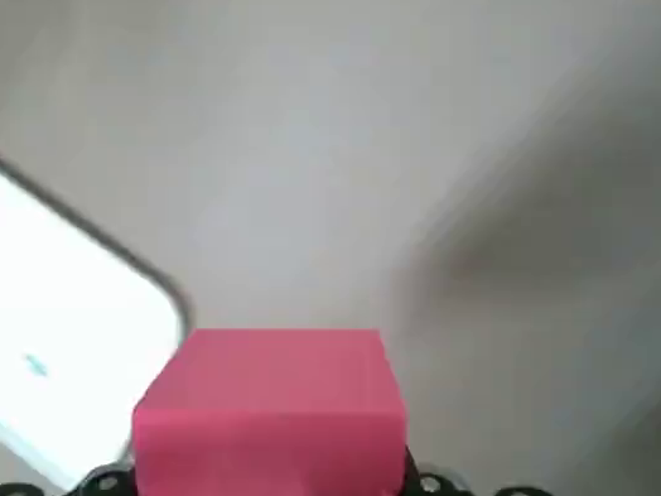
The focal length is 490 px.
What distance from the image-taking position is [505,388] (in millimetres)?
292

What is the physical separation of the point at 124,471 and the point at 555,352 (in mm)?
247

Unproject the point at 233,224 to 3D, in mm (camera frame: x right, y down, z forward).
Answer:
(-63, -15, 316)

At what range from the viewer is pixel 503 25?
25.5cm

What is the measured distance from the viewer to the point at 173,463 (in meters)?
0.111

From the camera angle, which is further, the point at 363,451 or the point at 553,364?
the point at 553,364

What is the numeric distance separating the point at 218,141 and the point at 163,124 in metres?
0.041

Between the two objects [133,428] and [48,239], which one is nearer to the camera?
[133,428]

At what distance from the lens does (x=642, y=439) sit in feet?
0.910

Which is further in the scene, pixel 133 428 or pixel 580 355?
pixel 580 355

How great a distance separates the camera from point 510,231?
10.78 inches

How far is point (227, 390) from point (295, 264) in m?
0.191

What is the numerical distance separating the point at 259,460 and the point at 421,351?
0.666 ft

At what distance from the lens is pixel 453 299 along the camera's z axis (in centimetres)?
28.9

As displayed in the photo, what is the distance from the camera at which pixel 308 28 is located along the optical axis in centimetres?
27.9

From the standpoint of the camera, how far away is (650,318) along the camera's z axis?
26.4cm

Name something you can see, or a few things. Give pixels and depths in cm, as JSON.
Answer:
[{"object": "red foam block", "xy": [269, 433], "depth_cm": 11.2}]

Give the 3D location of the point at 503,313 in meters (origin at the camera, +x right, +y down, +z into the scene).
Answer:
(0.099, 0.038, 0.283)
